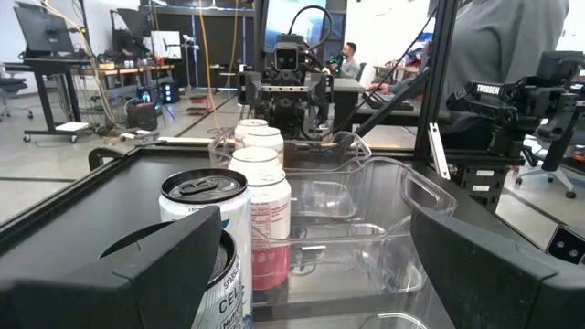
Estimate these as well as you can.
Which is farther out, point (x=559, y=71) or point (x=311, y=98)? Point (x=559, y=71)
Let me know the depth of point (x=80, y=225). 0.451 m
State how much farther from the camera point (x=334, y=211) is than point (x=173, y=267). 0.436 m
Give me the depth of point (x=167, y=281). 0.070 m
